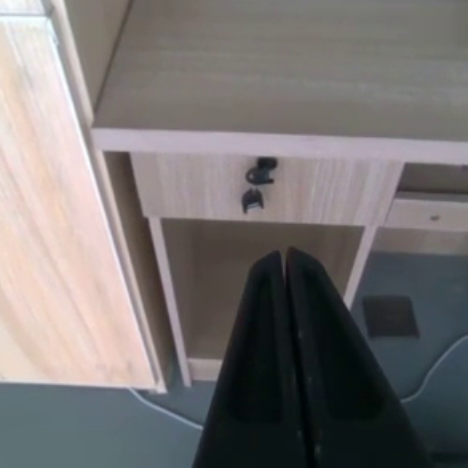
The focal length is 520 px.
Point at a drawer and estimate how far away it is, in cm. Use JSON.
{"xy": [333, 192], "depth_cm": 59.2}
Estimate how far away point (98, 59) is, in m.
0.525
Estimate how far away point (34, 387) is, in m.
1.147
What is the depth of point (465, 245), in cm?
127.8
